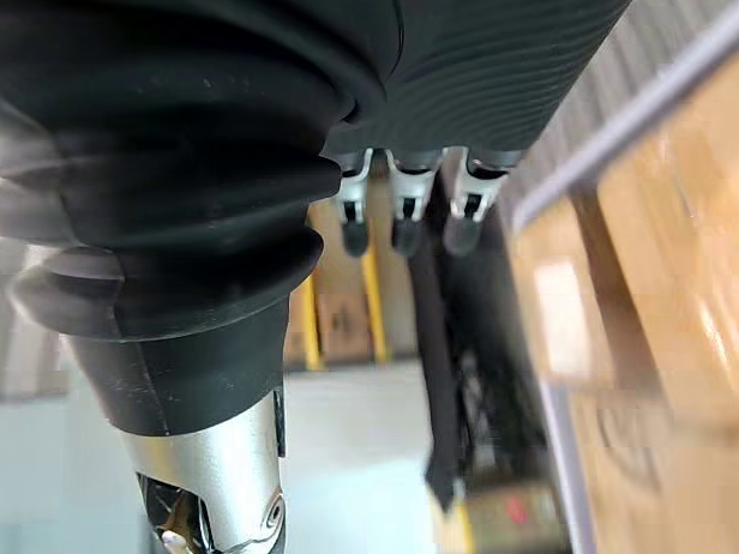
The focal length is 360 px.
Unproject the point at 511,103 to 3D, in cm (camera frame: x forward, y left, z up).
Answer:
(7.4, -2.8, 3.4)

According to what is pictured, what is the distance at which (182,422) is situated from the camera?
60mm

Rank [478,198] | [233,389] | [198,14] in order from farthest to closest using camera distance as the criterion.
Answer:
1. [478,198]
2. [233,389]
3. [198,14]

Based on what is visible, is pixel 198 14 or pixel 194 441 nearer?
pixel 198 14

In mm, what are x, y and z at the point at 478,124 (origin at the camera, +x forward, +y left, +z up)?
(80, -23, 33)

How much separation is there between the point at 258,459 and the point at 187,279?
4.4 cm

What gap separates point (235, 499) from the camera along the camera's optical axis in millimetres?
71

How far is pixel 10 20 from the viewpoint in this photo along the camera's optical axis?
1.31 inches

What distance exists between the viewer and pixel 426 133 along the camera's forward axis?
82mm

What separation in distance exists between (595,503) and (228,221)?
18.04 inches

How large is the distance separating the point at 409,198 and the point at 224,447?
0.109 meters

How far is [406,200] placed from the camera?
14.5 cm

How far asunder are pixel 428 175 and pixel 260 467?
103 mm

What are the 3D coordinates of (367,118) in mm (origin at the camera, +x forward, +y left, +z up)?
(68, 0, 29)

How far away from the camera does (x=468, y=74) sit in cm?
6.4

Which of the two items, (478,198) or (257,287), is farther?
(478,198)

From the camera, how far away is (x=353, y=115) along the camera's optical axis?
66mm

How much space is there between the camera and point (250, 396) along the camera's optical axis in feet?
0.214

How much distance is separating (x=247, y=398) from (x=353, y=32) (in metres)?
0.061

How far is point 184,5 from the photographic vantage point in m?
0.037

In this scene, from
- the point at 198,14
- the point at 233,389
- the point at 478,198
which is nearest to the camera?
the point at 198,14

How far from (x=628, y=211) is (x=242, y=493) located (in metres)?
0.294

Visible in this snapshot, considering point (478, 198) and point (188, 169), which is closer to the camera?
point (188, 169)
